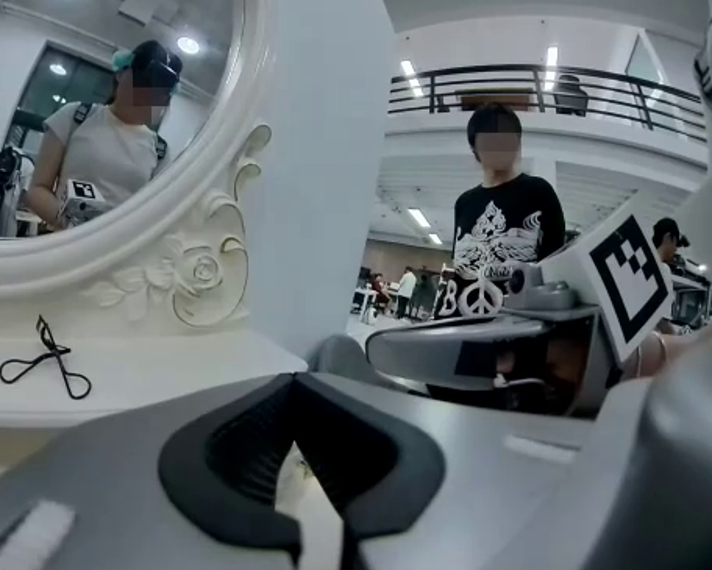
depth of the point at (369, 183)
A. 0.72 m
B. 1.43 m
A
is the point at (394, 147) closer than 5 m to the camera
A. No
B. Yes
B
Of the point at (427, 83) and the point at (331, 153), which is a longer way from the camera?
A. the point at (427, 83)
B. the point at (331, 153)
A
